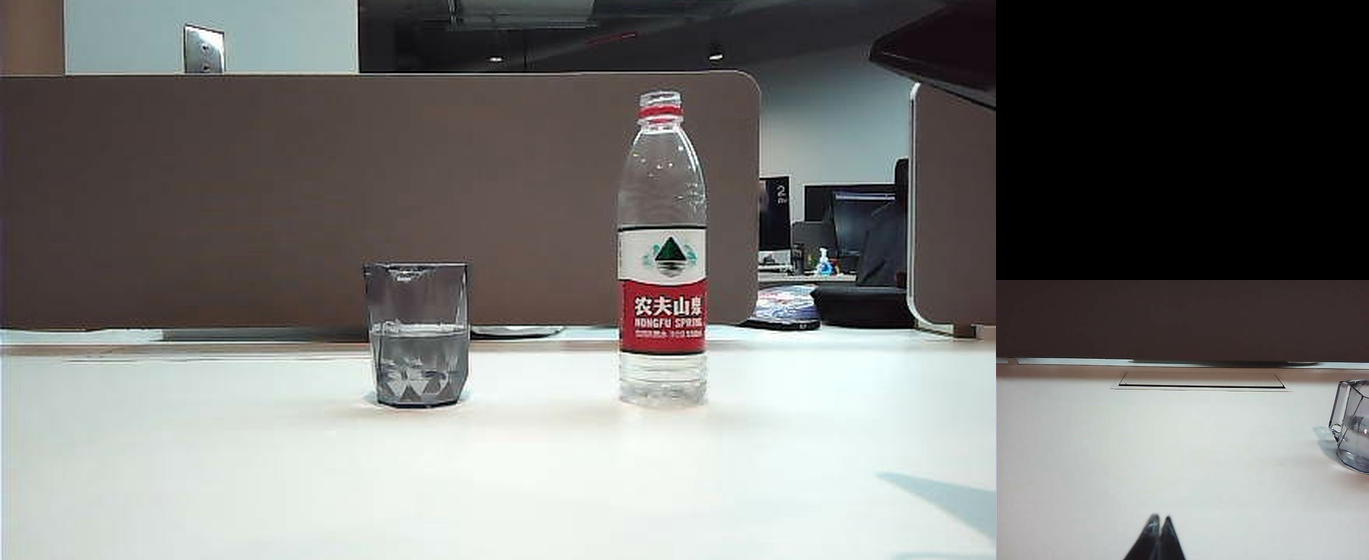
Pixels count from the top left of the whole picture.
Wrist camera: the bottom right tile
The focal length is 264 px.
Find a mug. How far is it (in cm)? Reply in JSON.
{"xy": [1353, 426], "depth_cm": 34.0}
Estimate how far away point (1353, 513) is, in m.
0.29
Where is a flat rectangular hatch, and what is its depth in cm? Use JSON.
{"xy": [1201, 381], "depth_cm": 63.5}
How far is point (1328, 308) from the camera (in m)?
0.62
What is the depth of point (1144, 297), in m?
0.62
